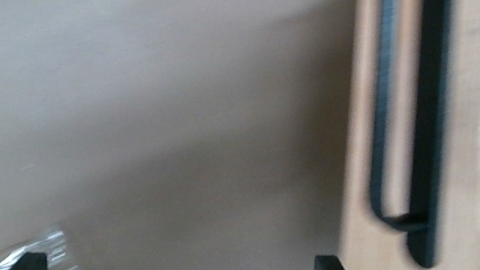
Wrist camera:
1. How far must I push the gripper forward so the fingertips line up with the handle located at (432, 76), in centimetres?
Along the gripper's pointing direction, the handle located at (432, 76) lies ahead of the fingertips by 6 cm.
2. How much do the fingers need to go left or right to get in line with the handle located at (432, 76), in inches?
The lateral move that lines the hand up with the handle located at (432, 76) is 5 in to the right.
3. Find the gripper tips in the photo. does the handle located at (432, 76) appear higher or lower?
The handle located at (432, 76) is higher in the photo.
